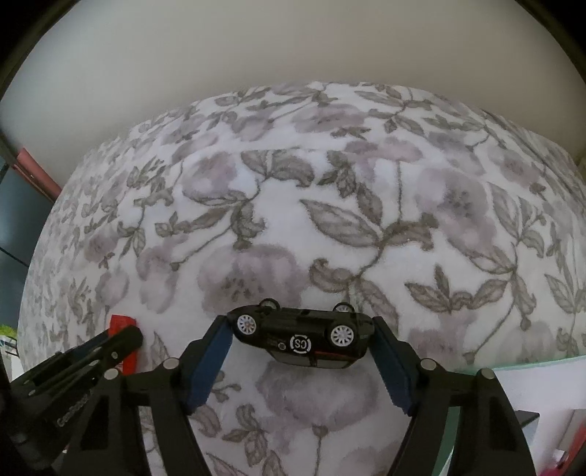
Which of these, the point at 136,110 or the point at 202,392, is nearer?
the point at 202,392

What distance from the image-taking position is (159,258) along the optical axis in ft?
0.553

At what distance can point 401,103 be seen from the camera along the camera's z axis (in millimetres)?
195

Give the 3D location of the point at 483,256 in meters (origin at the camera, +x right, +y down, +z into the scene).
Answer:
(0.131, -0.001, 0.118)

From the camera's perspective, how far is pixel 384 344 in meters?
0.087

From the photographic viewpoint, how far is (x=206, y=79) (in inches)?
10.90

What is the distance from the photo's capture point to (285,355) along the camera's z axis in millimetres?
101

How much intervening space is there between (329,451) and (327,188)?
0.177 metres

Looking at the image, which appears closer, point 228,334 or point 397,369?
point 397,369

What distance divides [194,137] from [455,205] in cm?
29.2

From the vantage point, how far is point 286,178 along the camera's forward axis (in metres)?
0.170

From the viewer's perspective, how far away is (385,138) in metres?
0.173

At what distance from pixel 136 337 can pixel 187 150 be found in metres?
0.212

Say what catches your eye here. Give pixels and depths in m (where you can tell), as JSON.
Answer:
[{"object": "black toy car", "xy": [300, 335], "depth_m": 0.096}, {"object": "blanket", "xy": [330, 220], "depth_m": 0.150}, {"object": "dark block", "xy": [527, 421]}, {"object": "red bottle", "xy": [123, 322], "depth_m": 0.138}]

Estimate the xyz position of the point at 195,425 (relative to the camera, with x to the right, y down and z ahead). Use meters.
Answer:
(-0.069, 0.114, 0.111)

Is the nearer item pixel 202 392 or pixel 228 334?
pixel 202 392

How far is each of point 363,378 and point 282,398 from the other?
0.155 feet

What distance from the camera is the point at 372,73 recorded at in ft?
0.754
